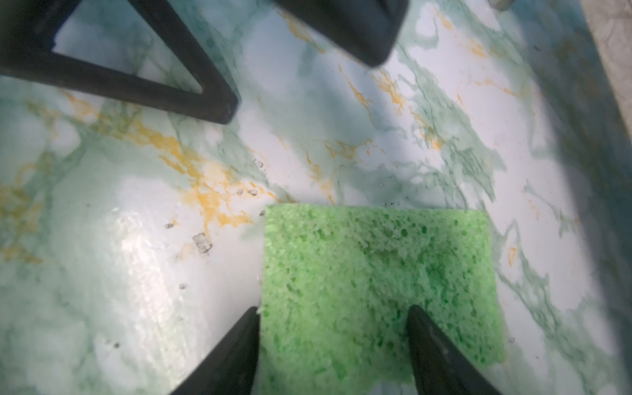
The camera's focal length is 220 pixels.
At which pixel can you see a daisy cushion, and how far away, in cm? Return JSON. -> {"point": null, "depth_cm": null}
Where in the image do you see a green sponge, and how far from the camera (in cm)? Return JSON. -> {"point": [376, 267], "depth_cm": 9.3}
